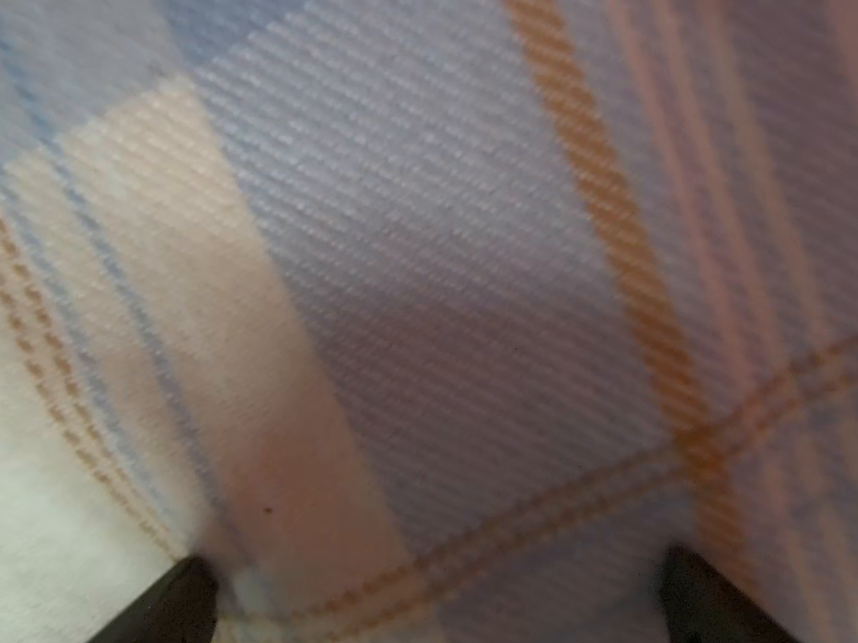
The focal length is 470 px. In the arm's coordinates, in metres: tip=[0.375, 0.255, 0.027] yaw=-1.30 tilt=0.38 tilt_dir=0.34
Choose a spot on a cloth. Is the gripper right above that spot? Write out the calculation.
Cloth: pixel (405, 253)
Where the gripper would land: (436, 545)
Error right in the picture ~ -0.007 m
Error up in the picture ~ 0.061 m
Picture right, in the arm's axes = (cos(yaw), sin(yaw)) = (cos(-1.30), sin(-1.30)) = (0.267, -0.964)
Picture up, in the arm's axes = (-sin(yaw), cos(yaw)) = (0.964, 0.267)
Move = error right * picture right + error up * picture up = -0.007 * (0.267, -0.964) + 0.061 * (0.964, 0.267) = (0.057, 0.023) m
New position = tip + move = (0.375, 0.255) + (0.057, 0.023) = (0.432, 0.278) m
Length of the move = sqrt(0.057**2 + 0.023**2) = 0.061 m
Lined up (within 0.02 m)? 0.061 >= 0.02, so no
